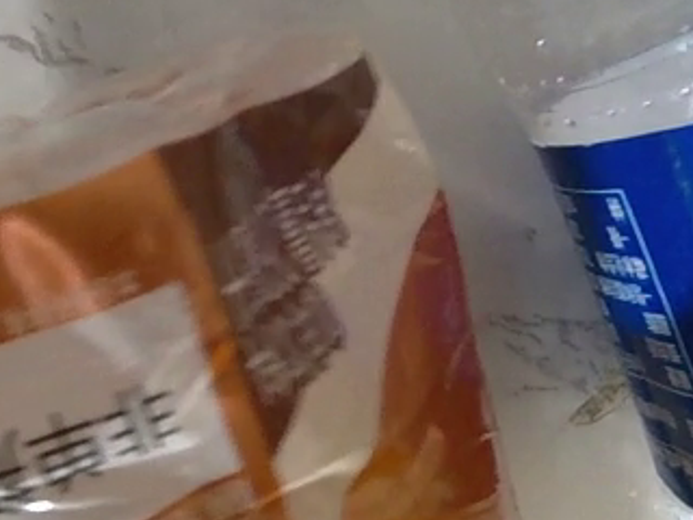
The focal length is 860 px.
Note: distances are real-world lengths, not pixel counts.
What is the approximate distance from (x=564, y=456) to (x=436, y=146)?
47 millimetres

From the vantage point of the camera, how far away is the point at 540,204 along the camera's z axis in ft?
0.380

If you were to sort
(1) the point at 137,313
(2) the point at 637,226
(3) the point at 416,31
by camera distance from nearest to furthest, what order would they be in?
(1) the point at 137,313 < (2) the point at 637,226 < (3) the point at 416,31

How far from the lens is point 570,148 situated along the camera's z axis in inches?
3.06

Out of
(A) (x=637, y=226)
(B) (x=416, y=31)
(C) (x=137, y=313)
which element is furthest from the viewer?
(B) (x=416, y=31)

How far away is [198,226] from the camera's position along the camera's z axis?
0.056m

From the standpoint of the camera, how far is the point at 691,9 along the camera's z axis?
11.4 centimetres

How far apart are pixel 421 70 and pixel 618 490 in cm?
6.4

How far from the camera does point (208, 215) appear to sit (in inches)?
2.23

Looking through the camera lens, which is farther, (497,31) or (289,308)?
(497,31)

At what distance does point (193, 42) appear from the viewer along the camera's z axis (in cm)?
10.7

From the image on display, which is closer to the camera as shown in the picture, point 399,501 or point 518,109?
point 399,501

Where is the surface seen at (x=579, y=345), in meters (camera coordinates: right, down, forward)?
(0.031, 0.012, 0.119)

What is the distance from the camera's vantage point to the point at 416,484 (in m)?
0.067

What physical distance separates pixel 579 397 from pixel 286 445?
0.231 ft

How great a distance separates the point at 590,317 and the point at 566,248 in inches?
0.40

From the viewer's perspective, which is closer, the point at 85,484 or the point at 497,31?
the point at 85,484

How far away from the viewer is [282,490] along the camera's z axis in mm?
60

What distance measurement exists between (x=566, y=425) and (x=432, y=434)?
0.191 ft

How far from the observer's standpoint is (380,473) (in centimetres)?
6.5

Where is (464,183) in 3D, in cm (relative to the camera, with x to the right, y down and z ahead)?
(1.5, -1.0, 11.4)

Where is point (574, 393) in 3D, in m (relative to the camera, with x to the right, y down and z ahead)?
(0.031, 0.018, 0.120)
